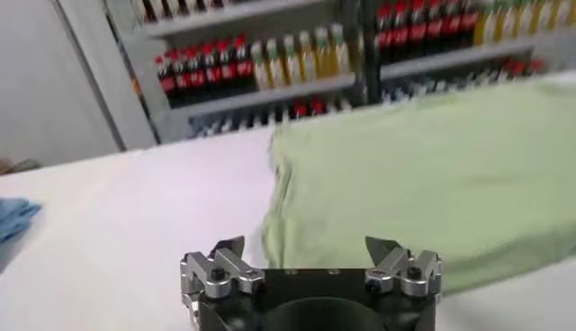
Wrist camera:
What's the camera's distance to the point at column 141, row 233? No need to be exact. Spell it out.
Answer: thirty-eight centimetres
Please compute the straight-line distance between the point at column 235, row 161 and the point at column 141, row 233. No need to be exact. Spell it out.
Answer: eighteen centimetres
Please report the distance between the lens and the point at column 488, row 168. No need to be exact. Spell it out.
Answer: thirty-three centimetres
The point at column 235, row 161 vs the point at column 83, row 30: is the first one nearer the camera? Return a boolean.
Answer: true
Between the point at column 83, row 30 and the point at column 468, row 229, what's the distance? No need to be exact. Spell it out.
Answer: one hundred seventy-seven centimetres
